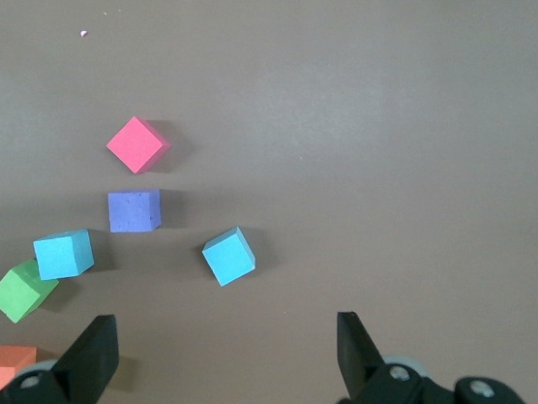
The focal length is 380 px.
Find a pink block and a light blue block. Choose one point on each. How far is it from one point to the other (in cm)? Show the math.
Pink block: at (137, 143), depth ≈ 54.4 cm
Light blue block: at (227, 253), depth ≈ 55.9 cm
Gap across the image ≈ 20.7 cm
Depth gap = 55.9 - 54.4 = 1.5 cm
Straight-line distance = √(gap across the image² + depth gap²) = √(20.7² + 1.5²) = 20.8 cm
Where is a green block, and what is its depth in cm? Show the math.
Pixel: (21, 291)
Edges: (7, 274), (39, 304)
Apparent span = √((39 - 7)² + (304 - 274)²) = 44 px
Real span ≈ 6.5 cm
Depth = focal length · real span / apparent span = 380 · 6.5 / 44 = 56.1 cm
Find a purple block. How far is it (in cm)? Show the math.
Pixel: (133, 209)
Edges: (110, 213), (160, 209)
Apparent span = √((160 - 110)² + (213 - 209)²) = 50 px
Real span ≈ 7.4 cm
Depth = focal length · real span / apparent span = 380 · 7.4 / 50 = 56.2 cm
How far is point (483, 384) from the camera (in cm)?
9.6
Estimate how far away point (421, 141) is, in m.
0.603
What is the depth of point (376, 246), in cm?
61.7
